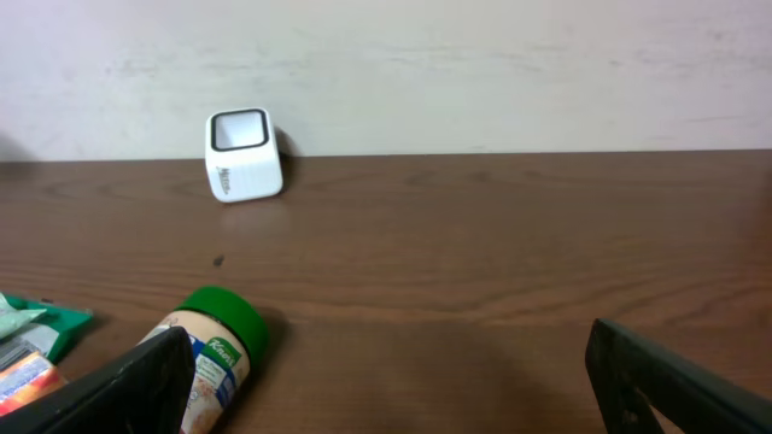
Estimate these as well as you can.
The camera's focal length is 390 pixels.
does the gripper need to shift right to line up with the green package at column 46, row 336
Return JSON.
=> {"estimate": false}
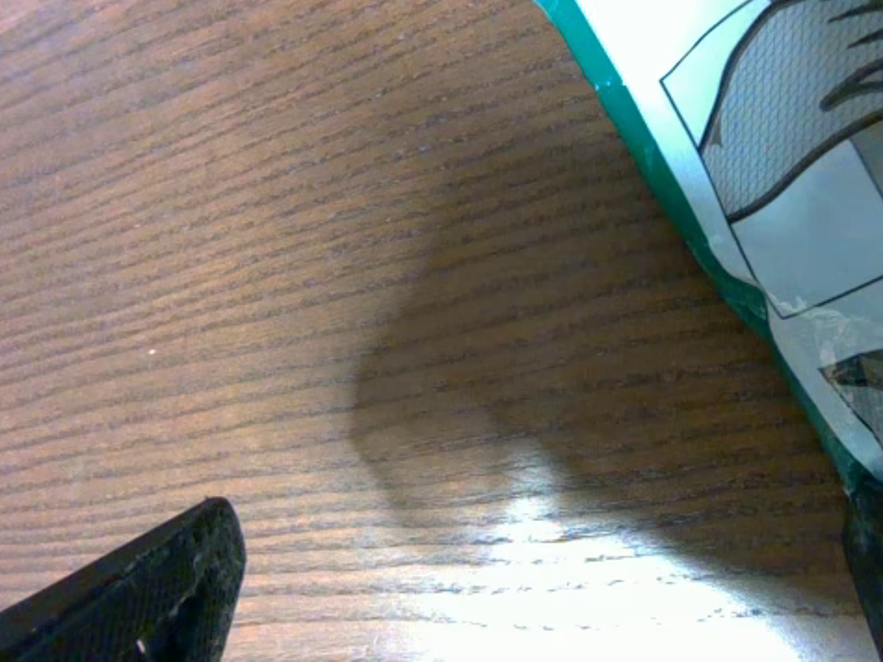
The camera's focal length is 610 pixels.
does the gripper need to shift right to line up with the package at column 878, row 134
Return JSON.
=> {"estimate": true}
